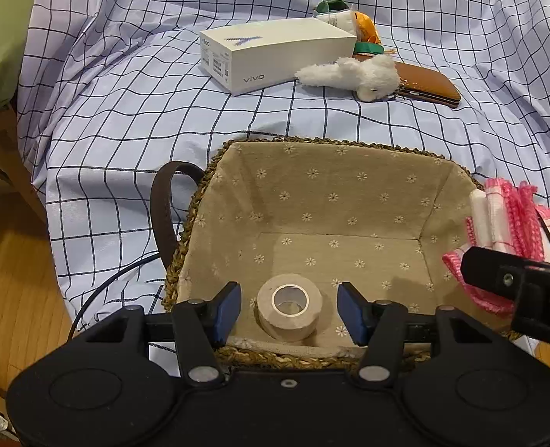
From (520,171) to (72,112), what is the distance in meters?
0.590

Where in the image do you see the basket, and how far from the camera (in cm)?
[326,145], 25.0 cm

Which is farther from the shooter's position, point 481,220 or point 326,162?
point 326,162

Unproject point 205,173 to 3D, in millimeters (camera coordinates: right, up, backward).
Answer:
(-54, 39, -218)

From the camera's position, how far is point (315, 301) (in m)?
0.216

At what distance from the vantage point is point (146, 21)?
0.399m

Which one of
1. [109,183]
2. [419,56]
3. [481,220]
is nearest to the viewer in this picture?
[481,220]

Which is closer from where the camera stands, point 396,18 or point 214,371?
point 214,371

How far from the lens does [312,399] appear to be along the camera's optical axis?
52mm

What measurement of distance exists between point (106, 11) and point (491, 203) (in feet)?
1.879

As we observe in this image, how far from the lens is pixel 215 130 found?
0.844 ft

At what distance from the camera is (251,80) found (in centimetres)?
29.5

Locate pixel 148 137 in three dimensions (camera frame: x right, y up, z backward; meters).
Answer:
(-0.130, 0.087, -0.266)

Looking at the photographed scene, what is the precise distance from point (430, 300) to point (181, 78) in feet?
1.247

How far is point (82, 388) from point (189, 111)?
278 mm

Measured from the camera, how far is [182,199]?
0.244m

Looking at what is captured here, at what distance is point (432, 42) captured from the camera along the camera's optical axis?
438mm

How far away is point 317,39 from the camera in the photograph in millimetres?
294

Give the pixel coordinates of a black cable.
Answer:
(104, 285)
